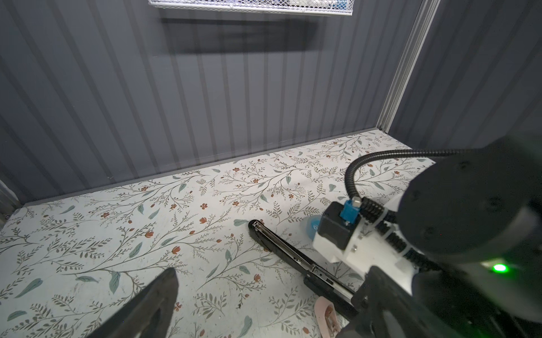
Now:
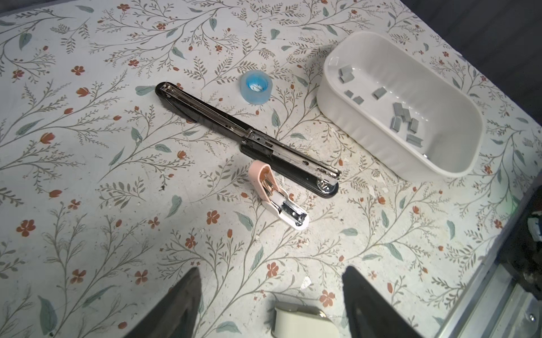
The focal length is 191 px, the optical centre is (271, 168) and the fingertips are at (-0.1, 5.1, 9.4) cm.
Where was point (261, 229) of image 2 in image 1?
out of view
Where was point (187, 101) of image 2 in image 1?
[268, 235]
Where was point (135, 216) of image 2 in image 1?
[215, 329]
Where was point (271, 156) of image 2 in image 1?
[331, 293]
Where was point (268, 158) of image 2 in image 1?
[328, 295]
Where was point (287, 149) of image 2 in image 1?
[346, 289]
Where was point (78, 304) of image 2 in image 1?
out of view
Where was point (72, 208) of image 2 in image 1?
[175, 309]
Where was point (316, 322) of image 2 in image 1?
out of view
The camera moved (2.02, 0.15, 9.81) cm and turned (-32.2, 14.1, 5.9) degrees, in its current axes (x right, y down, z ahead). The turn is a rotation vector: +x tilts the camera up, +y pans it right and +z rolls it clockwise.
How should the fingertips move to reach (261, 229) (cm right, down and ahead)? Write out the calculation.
Same point in image 1: out of view, so can't triangulate
Depth by eye ~ 24.8 cm
Right of the camera ~ -1.3 cm
Down from the camera ~ 7.4 cm
Offset = (right, down, depth) - fingertips = (-1.3, 7.4, 24.8) - (-0.1, 5.1, 9.4) = (-1.2, 2.3, 15.4) cm
Between the fingers? no
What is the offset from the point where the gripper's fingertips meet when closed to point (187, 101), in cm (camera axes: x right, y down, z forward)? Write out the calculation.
Same point in image 1: (268, 235)
Lens distortion: small
Corrected for the turn = (268, 235) rotated by (32.2, -14.1, -5.9) degrees = (221, 127)
Shift in x = 221 - 187 = 34 px
Pixels from centre = 221 - 271 = -50 px
Depth = (focal length * move right - pixels from centre * move ahead) / shift = (191 * 2.02 - (-50) * 9.81) / 34 = (385.82 - (-490.5)) / 34 = 876.32 / 34 = 25.8 cm
Right of the camera ~ -11.3 cm
Down from the camera ~ -8.6 cm
Offset = (right, down, depth) - fingertips = (-11.3, -8.6, 25.8) - (-0.1, 5.1, 9.4) = (-11.2, -13.7, 16.4) cm
Between the fingers? no
